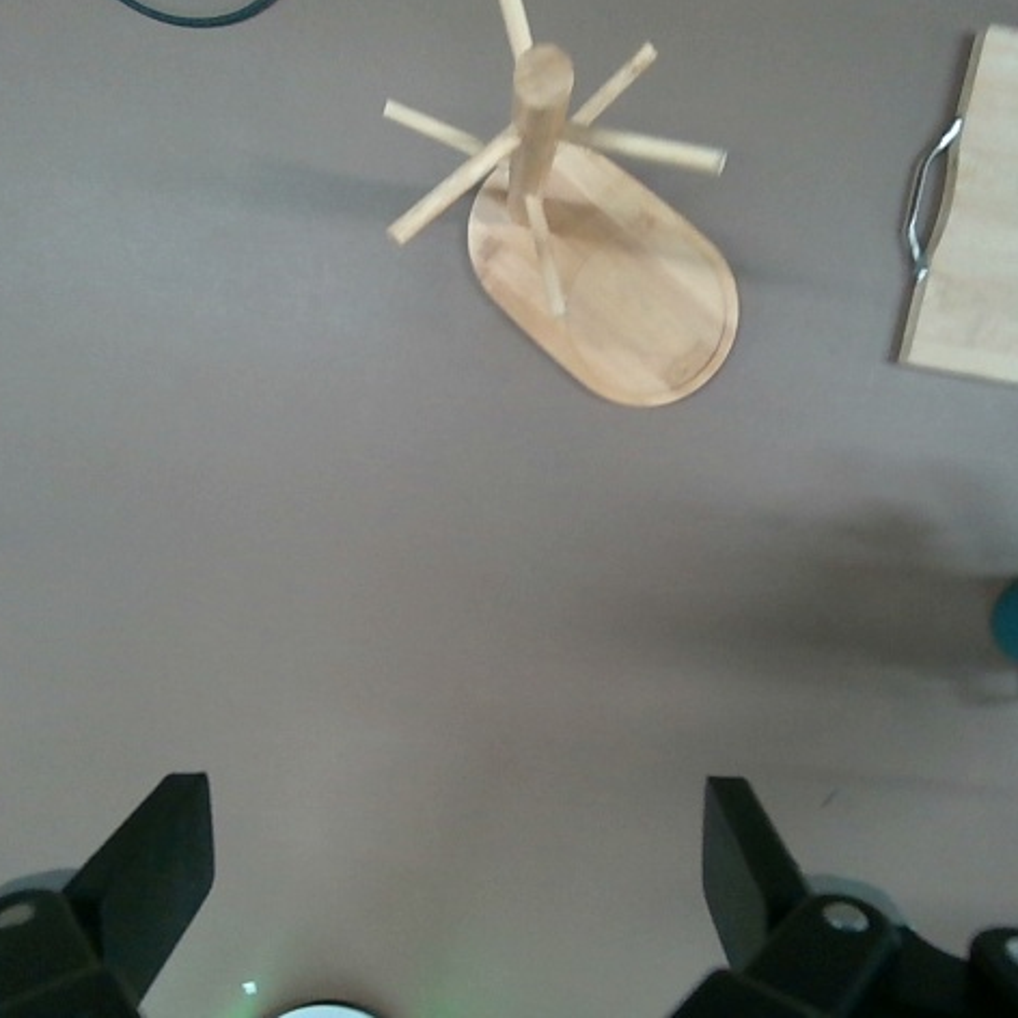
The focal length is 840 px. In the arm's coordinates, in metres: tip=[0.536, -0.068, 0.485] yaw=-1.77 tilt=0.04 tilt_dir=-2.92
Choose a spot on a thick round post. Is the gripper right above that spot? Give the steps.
Thick round post: at (542, 80)
Going straight down, the gripper lands at: (485, 511)
Offset right in the picture ≈ 0.032 m
Offset up in the picture ≈ 0.210 m
Picture right, in the arm's axes = (cos(yaw), sin(yaw)) = (cos(-1.77), sin(-1.77)) = (-0.198, -0.980)
Picture up, in the arm's axes = (-sin(yaw), cos(yaw)) = (0.980, -0.198)
Move = offset right × picture right + offset up × picture up = 0.032 × (-0.198, -0.980) + 0.210 × (0.980, -0.198) = (0.199, -0.073) m
New position = tip + move = (0.536, -0.068) + (0.199, -0.073) = (0.735, -0.141) m
Length of the move = √(0.199² + (-0.073)²) = 0.212 m
Lined up (within 0.02 m)? 0.212 ≥ 0.02, so no
